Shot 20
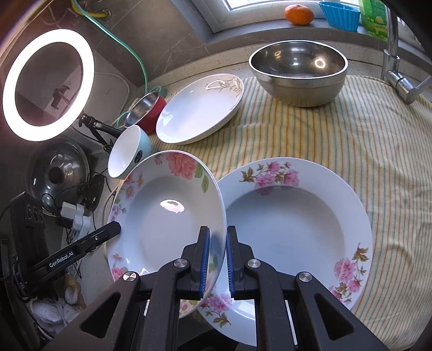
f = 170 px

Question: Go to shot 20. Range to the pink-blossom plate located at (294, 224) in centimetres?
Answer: 15.6 cm

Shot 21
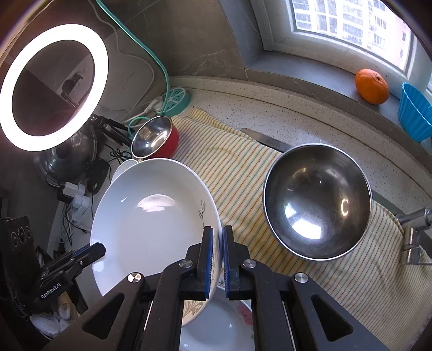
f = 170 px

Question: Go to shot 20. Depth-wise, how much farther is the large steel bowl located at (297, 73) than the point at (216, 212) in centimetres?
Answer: 7.0 cm

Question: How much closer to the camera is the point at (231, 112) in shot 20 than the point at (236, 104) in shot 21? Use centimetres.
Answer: 16.6 cm

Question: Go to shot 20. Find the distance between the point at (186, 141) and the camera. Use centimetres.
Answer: 24.2 cm

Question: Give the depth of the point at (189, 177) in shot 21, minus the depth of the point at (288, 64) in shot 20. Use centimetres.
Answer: -3.7 cm

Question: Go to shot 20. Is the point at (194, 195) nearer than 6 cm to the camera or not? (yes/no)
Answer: no

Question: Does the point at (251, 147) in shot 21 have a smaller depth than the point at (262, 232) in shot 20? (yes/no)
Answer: no

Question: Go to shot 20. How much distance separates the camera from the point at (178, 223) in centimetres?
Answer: 16.9 cm

